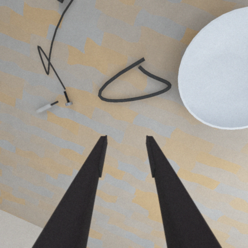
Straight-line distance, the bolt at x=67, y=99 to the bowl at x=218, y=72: 27.4 centimeters.
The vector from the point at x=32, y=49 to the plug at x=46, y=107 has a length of 11.2 centimeters.
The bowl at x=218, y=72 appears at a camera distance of 26.4 centimeters.
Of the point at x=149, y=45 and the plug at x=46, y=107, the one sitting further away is the plug at x=46, y=107.
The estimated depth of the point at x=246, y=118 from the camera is 25.0 centimeters.
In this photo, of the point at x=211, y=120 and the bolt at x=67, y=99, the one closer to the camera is the point at x=211, y=120.
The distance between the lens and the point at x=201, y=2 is 24.3 centimeters.
